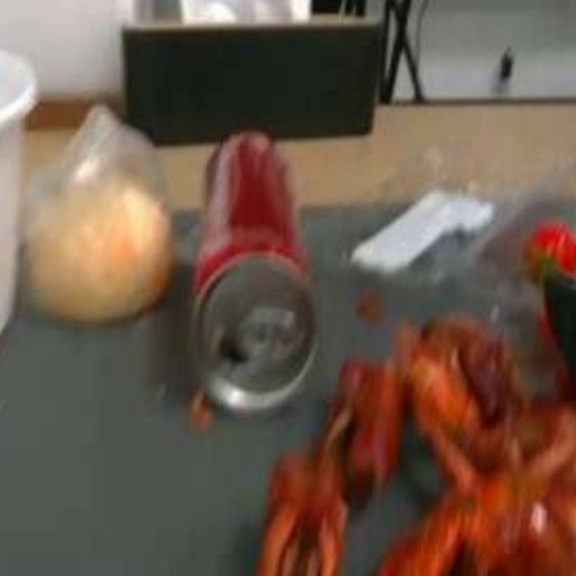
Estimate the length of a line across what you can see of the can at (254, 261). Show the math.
Physical size ≈ 13.3 cm
Opposite edges: (254, 132), (254, 414)
Size in the image = 414 - 132 = 282 px
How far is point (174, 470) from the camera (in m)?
0.26
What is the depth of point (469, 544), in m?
0.18
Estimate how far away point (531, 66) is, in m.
2.61
